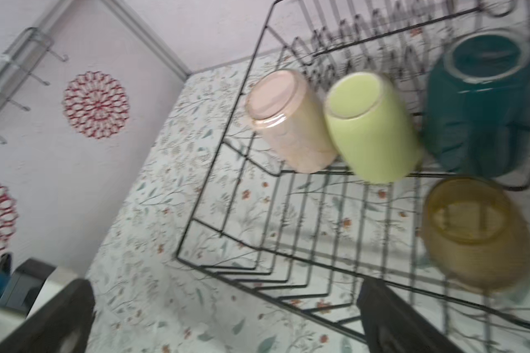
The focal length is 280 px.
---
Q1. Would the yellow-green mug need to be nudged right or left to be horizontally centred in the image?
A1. left

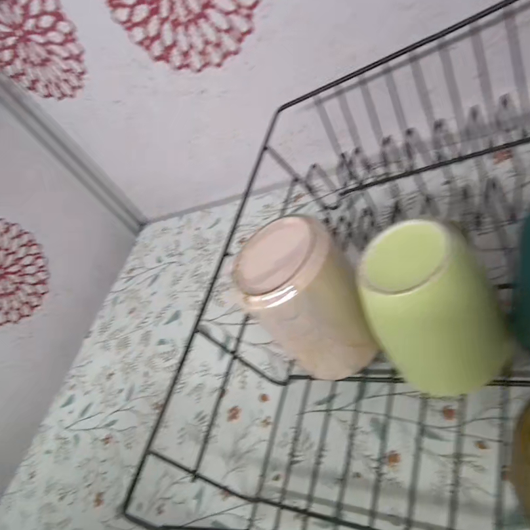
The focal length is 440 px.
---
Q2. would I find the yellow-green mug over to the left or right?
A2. right

